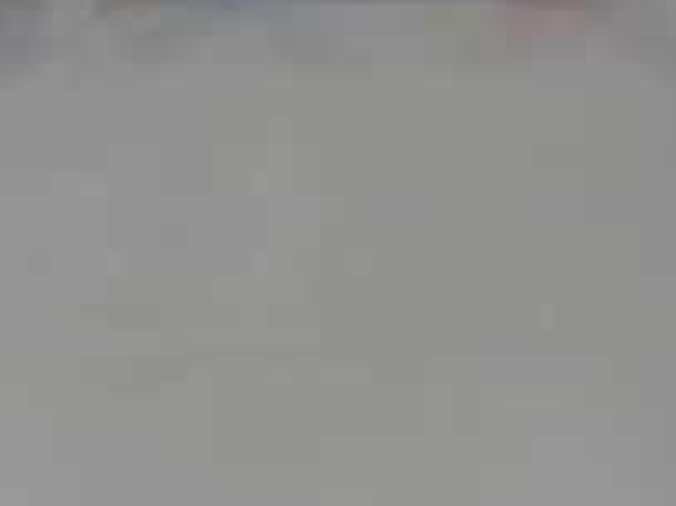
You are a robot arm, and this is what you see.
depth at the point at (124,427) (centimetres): 29.6
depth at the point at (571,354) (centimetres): 33.6
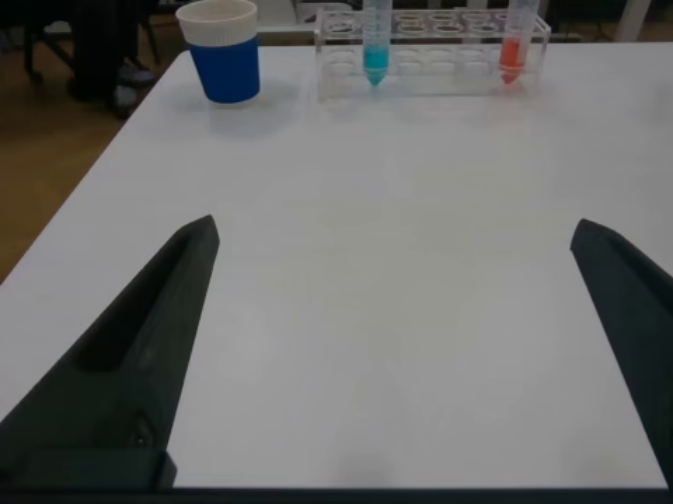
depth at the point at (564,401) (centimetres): 23.2
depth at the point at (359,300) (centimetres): 28.8
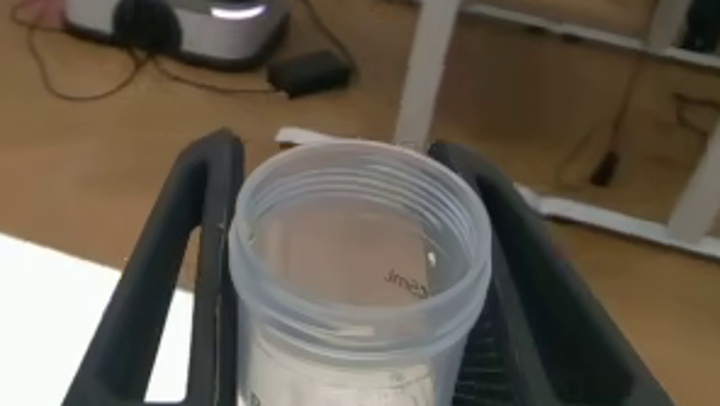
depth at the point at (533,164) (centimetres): 192.5
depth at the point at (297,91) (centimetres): 199.5
